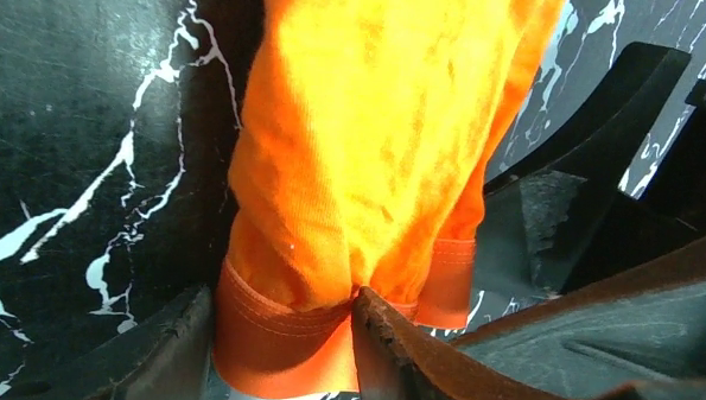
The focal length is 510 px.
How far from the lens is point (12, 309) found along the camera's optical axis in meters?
0.11

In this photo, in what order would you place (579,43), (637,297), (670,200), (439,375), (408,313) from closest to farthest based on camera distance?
(439,375)
(637,297)
(408,313)
(670,200)
(579,43)

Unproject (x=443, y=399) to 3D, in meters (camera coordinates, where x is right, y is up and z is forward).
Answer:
(0.012, -0.026, 0.068)

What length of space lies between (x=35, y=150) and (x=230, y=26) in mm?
49

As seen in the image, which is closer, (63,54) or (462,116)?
(63,54)

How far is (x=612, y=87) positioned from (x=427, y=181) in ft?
0.33

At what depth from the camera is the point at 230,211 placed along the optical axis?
0.451 feet

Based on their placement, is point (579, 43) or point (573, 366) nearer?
point (573, 366)

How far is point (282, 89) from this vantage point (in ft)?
0.34

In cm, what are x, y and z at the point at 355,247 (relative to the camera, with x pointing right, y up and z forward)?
(0.0, -1.2, 13.0)

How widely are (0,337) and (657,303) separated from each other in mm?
156

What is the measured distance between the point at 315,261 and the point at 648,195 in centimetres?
14.1

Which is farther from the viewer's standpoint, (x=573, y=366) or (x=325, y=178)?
(x=573, y=366)

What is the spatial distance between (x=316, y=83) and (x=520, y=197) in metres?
0.11

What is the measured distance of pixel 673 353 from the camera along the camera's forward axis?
14.1cm

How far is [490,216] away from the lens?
19.5 centimetres

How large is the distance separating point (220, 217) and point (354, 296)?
4.2 centimetres

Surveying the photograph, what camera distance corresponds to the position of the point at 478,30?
0.407 feet

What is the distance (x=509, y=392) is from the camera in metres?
0.07

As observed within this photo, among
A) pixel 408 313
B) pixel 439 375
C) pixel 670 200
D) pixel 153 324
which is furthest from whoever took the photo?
pixel 670 200

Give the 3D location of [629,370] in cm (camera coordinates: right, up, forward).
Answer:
(7.3, -4.5, 14.2)

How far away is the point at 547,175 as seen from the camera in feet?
0.63

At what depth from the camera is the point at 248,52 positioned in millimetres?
119
